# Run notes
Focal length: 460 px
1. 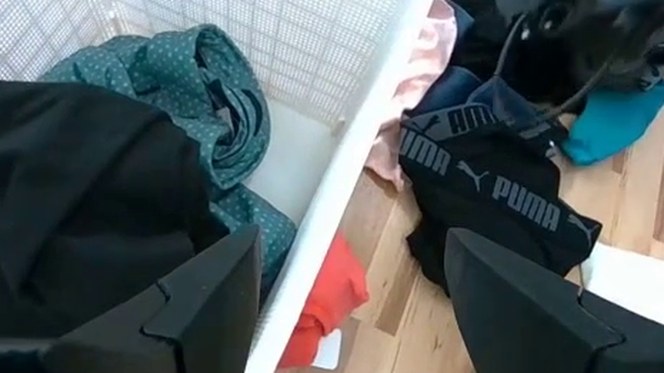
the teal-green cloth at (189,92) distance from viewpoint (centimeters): 41
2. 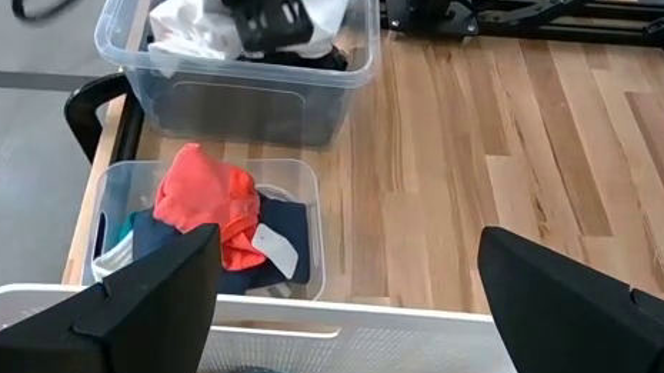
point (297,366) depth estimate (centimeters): 34
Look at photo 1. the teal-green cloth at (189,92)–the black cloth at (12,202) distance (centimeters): 20
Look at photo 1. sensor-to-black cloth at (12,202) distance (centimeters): 23
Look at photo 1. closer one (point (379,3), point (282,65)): point (379,3)
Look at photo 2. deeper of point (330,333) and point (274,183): point (274,183)
